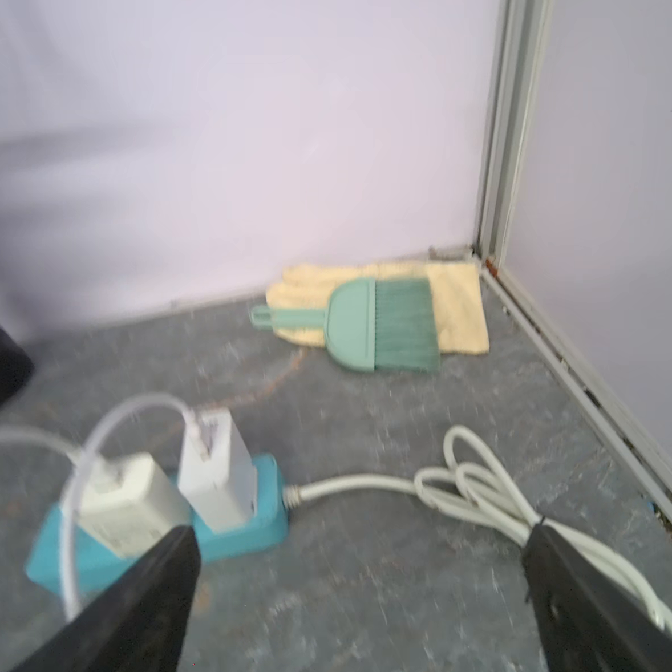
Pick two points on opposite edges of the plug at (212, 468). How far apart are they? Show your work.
True span: about 6.5 cm
Edge pixels: (194, 427), (239, 526)
Apparent span = sqrt((239 - 194)^2 + (526 - 427)^2) = 109 px
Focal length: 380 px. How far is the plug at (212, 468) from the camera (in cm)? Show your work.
Distance = focal length * true span / apparent span = 380 * 6.5 / 109 = 22.7 cm
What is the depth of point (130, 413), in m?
0.365
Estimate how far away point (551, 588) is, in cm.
8.5
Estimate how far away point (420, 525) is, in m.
0.268
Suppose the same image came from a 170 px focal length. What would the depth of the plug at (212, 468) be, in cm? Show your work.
Distance = focal length * true span / apparent span = 170 * 6.5 / 109 = 10.1 cm
